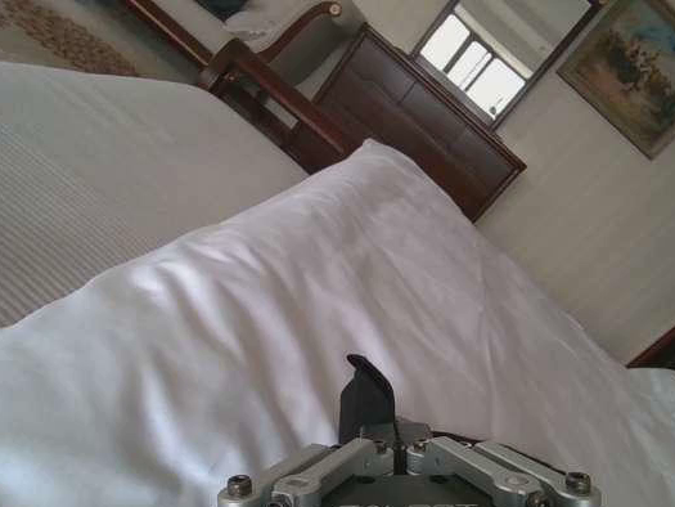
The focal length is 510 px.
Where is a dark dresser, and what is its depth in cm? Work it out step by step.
Position in the image: (381, 97)
Endpoints: (339, 62), (496, 196)
Size in pixels = √((496 - 339)² + (196 - 62)²) = 206 px
True size ≈ 112.4 cm
Depth = focal length · true size / size in pixels = 510 · 112.4 / 206 = 278.3 cm
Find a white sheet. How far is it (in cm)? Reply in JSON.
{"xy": [107, 412], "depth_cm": 21.7}
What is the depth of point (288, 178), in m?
1.256
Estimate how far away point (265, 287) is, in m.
0.390
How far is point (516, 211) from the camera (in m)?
3.324
